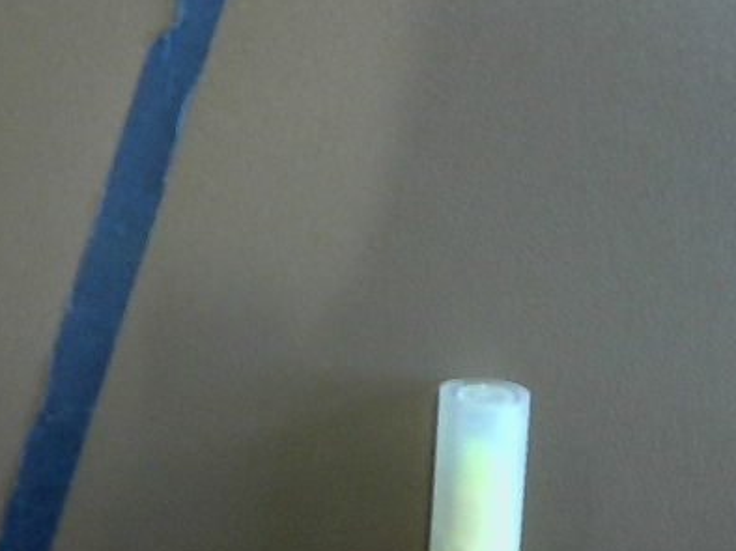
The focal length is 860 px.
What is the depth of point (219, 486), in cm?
15.6
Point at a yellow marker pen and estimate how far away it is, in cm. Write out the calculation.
Position in the image: (484, 413)
Edges: (434, 498), (522, 503)
Apparent size = sqrt((522 - 434)**2 + (503 - 498)**2) = 88 px
Real size ~ 1.5 cm
Depth = focal length * real size / apparent size = 860 * 1.5 / 88 = 14.7 cm
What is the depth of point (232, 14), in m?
0.152
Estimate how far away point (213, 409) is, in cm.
15.5
